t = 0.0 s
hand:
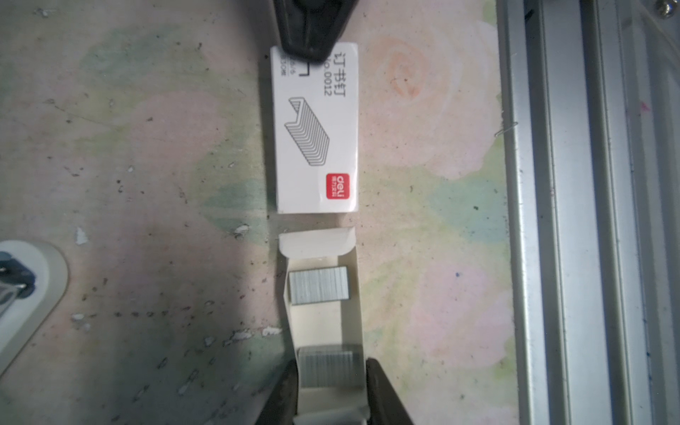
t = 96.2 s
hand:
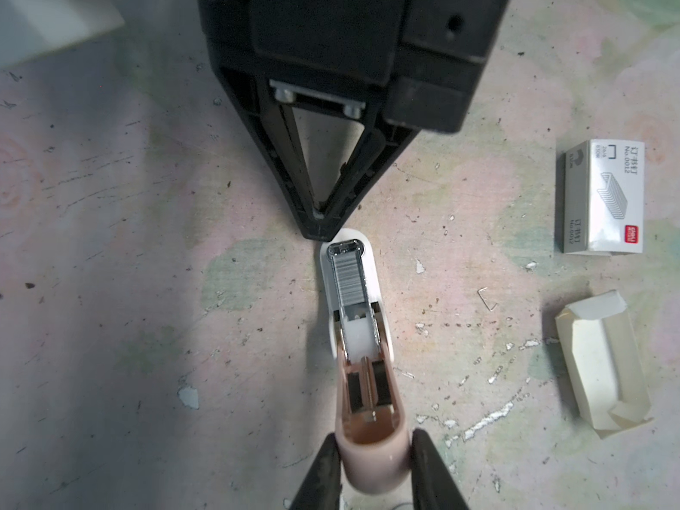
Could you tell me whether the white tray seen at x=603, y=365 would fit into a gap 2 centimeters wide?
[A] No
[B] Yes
A
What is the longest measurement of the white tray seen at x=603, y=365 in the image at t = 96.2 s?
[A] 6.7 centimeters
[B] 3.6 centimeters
A
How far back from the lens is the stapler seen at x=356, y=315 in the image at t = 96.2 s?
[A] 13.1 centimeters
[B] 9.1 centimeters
A
